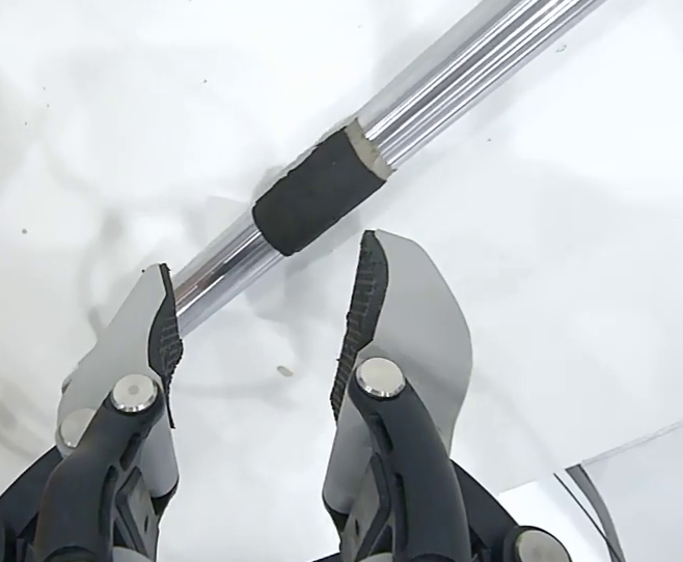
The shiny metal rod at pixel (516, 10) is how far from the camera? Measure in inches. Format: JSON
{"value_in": 4.4}
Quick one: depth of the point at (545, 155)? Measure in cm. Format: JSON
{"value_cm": 13.3}
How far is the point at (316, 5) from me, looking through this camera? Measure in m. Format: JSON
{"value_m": 0.118}
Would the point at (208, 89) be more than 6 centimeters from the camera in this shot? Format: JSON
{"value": true}
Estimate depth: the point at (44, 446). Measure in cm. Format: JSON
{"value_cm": 19.8}
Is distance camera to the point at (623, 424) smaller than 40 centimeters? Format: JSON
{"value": true}
